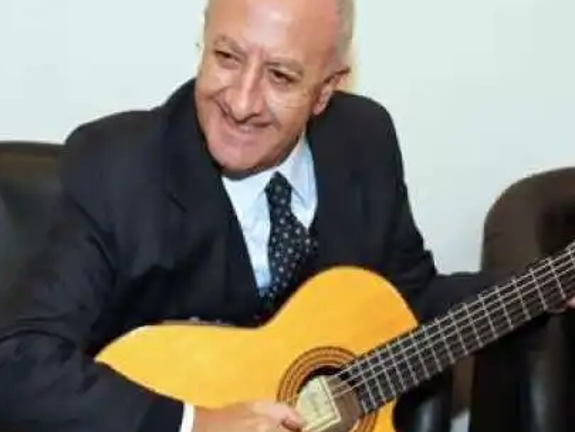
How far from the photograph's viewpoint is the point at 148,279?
1.95 meters

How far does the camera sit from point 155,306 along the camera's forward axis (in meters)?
1.99

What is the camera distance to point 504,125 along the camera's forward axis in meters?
2.71

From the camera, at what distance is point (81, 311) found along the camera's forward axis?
1.89m

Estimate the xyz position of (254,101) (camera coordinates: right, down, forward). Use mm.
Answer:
(-44, -152, 1883)

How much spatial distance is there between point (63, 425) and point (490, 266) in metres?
0.82

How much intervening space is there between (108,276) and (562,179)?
100cm

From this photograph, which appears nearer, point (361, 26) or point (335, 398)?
point (335, 398)

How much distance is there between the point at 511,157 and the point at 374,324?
2.75 ft

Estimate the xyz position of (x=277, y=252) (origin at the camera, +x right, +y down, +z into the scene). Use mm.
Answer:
(-14, 53, 2041)

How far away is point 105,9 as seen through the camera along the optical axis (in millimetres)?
2592

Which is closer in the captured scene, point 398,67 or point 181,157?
point 181,157

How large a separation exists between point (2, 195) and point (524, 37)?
101 centimetres

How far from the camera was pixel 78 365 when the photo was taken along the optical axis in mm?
1811

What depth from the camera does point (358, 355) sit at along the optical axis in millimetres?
1987

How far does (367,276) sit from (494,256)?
390mm

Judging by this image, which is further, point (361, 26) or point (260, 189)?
point (361, 26)

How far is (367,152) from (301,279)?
23 cm

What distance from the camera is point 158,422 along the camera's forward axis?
71.1 inches

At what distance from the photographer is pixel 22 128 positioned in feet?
8.74

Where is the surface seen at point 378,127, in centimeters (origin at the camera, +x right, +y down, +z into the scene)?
(14, -14, 219)
